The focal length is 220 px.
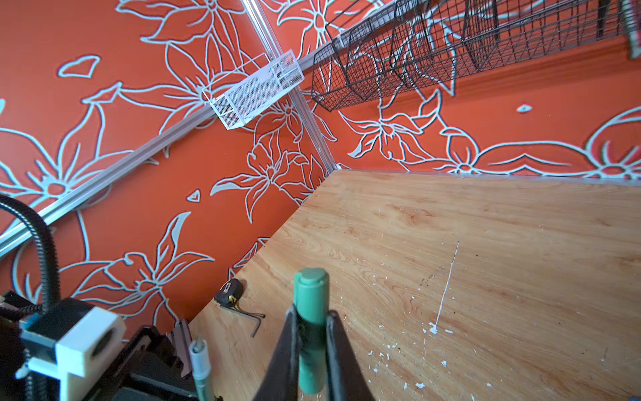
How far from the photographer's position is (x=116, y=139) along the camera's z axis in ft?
1.852

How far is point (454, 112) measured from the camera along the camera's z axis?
52.4 cm

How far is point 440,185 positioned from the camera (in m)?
0.580

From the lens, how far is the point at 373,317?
41.5cm

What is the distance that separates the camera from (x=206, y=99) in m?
0.680

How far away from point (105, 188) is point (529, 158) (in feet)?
3.221

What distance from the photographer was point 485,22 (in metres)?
0.386

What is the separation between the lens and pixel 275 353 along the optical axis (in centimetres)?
7.1

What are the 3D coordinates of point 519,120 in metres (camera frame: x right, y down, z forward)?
(0.415, -0.138, 0.450)

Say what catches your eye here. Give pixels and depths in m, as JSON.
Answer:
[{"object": "green cap", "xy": [310, 322], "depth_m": 0.088}, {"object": "hex key", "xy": [254, 316], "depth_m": 0.557}, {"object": "tape measure", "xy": [229, 293], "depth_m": 0.628}]

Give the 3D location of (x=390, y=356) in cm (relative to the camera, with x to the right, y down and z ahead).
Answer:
(12.3, 24.2, 35.6)

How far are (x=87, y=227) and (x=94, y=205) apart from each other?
5.4cm

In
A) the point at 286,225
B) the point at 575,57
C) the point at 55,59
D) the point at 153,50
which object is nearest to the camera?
the point at 575,57

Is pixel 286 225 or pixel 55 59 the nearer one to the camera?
pixel 55 59

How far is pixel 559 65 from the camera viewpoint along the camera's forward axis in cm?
37.0

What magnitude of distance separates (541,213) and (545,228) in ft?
0.117

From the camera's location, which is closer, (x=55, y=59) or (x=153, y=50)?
(x=55, y=59)

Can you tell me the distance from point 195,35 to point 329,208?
62.5cm
